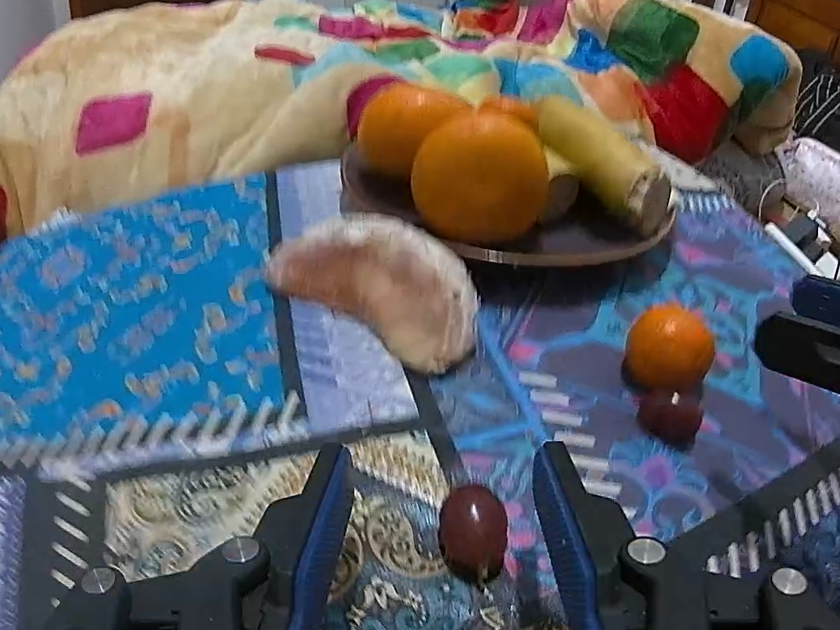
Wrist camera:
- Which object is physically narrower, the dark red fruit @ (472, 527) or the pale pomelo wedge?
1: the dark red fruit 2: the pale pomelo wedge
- 1
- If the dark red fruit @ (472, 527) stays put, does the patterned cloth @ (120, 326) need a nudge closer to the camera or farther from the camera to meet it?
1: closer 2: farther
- 1
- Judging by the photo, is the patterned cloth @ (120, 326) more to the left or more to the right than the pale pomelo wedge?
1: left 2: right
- 1
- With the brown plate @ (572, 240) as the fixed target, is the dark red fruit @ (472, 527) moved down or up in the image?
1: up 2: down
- 1
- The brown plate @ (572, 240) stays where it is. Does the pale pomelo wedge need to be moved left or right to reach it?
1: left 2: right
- 2
